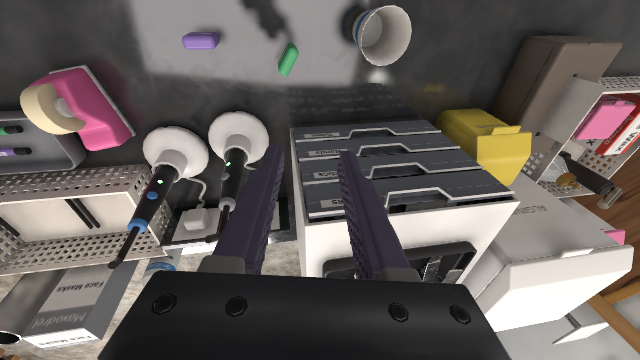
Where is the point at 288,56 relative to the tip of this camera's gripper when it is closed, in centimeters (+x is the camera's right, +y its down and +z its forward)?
(-3.8, -15.6, 16.6)

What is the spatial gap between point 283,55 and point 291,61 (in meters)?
0.022

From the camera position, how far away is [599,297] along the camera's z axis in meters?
1.067

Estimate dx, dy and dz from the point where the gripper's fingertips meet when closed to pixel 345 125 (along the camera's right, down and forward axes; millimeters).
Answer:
(53, -85, 276)

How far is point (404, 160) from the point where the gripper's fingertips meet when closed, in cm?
22.9

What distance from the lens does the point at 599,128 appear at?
46.6 centimetres

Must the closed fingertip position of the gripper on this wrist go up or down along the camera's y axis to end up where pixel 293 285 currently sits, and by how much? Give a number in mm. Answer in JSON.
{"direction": "down", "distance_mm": 41}

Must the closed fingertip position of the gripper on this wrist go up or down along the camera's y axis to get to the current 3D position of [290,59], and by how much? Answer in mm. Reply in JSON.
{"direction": "up", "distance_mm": 153}

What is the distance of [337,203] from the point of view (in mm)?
281

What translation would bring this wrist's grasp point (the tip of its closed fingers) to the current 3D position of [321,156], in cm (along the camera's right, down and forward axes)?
(0.8, -2.0, 19.3)

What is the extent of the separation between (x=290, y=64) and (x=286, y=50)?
21mm

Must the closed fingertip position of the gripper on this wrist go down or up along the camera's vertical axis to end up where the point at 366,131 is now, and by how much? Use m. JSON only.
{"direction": "up", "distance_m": 0.071}

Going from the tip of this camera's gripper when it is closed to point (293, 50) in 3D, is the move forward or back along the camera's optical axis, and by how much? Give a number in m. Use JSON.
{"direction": "forward", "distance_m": 0.163}

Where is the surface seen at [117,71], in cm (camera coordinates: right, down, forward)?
(-29.2, -15.7, 34.9)

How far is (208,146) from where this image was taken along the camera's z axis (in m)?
0.444

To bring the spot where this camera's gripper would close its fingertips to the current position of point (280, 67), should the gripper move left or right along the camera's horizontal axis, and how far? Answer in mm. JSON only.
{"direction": "left", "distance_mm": 50}

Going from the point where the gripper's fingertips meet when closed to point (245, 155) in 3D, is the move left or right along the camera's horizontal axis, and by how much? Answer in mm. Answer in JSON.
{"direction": "left", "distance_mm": 114}

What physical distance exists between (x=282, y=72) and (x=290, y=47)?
0.111 feet

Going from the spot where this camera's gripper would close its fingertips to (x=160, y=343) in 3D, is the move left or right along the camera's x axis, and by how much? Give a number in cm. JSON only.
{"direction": "left", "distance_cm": 2.4}

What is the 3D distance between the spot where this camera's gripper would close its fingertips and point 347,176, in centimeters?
4.2
